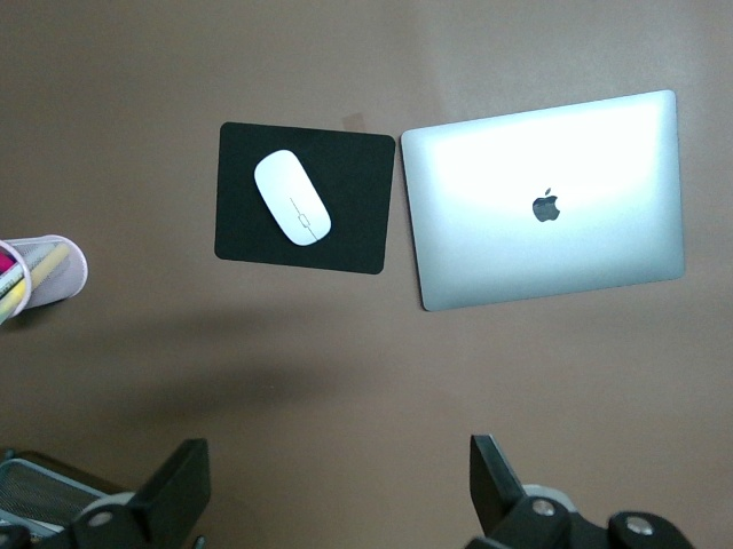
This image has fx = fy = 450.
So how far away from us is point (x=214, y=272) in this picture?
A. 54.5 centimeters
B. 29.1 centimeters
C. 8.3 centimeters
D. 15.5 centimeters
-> A
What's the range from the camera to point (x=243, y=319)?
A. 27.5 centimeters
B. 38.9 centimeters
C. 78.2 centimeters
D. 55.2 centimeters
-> D
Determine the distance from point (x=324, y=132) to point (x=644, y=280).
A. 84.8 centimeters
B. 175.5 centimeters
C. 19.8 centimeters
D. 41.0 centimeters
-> D
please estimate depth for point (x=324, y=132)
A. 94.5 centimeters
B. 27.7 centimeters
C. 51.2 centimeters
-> C
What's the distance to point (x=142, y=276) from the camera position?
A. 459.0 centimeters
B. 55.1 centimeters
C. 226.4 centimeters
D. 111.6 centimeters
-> B
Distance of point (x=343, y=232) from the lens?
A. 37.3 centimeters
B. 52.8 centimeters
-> B
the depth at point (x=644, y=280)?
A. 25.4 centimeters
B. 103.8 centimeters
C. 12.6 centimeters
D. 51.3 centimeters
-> D
